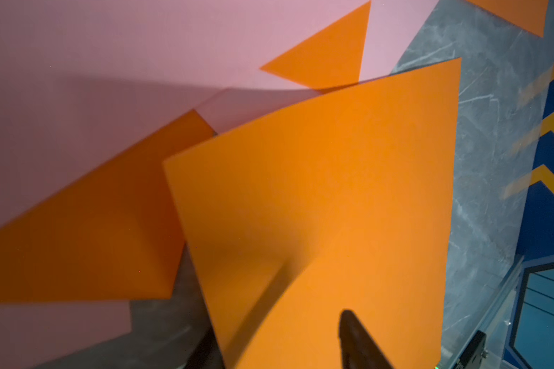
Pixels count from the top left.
Compared with the jaws, the orange sheet at (x=96, y=244) is off to the left.
The fingertips will meet the topmost pink sheet at (x=85, y=60) after a gripper-frame move of 49 millimetres to the left, 88 millimetres up and 3 millimetres forward.
Measured sideways from the fingers, the position of the pink paper at (x=6, y=339) is 72 millimetres to the left.
